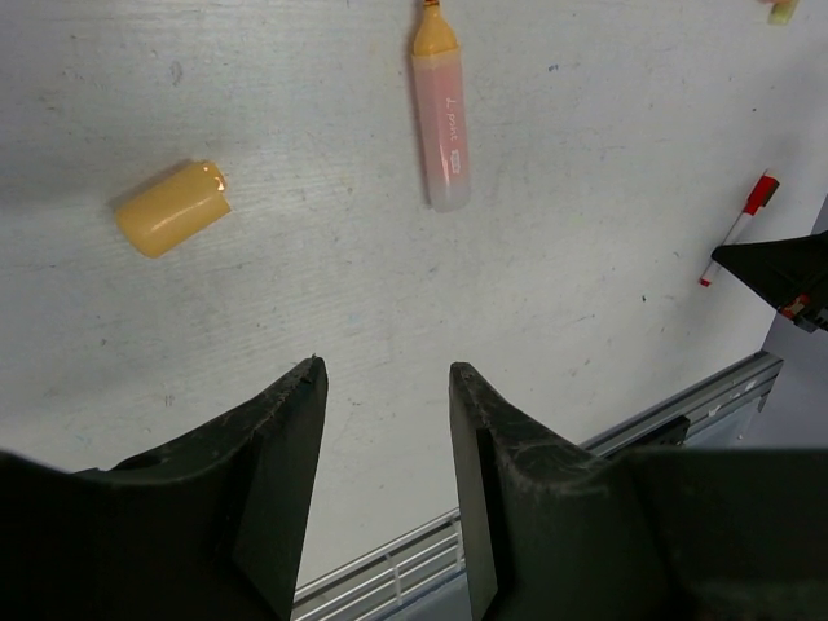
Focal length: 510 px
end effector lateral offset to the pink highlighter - right: 2 cm
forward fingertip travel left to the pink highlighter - 15 cm
